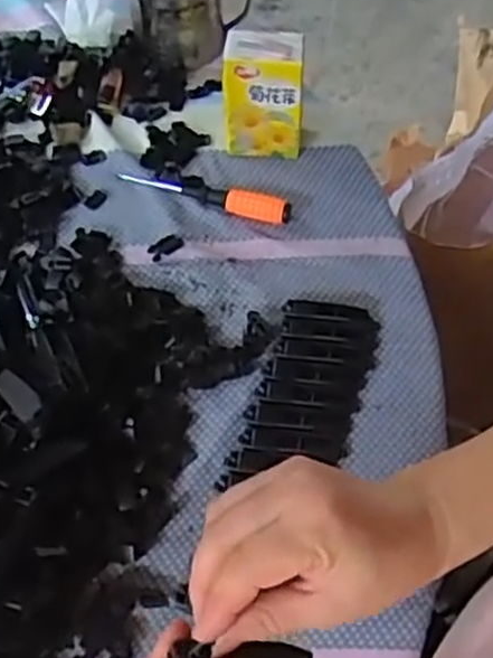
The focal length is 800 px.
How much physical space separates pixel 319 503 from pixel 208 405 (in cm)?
27.5

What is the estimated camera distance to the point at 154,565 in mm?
542

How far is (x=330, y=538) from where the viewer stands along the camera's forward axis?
0.329m

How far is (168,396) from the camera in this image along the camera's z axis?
603mm

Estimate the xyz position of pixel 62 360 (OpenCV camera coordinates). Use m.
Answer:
(-0.129, 0.021, 0.565)

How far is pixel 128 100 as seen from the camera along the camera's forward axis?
2.502 feet

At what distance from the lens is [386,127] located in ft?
6.329

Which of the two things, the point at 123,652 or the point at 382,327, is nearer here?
the point at 123,652

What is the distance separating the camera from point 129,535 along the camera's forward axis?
546 mm

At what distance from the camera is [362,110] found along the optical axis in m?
1.932

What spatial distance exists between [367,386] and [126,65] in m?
0.407

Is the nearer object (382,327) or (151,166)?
(382,327)

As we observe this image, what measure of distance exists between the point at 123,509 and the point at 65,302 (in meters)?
0.167

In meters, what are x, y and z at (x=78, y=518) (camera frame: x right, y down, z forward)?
(-0.111, 0.125, 0.540)

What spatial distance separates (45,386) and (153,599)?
0.515 feet

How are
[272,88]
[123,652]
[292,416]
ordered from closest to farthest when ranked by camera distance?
[123,652], [292,416], [272,88]

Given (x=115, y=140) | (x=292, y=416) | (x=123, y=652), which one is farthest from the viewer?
(x=115, y=140)

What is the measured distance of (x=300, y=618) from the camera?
1.147 feet

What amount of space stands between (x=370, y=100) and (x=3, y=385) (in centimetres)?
158.5

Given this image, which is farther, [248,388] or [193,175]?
[193,175]

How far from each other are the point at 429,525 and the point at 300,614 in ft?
0.232

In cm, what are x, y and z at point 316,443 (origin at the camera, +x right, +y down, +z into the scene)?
(5.1, 8.2, 58.0)

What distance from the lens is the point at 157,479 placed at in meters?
0.570
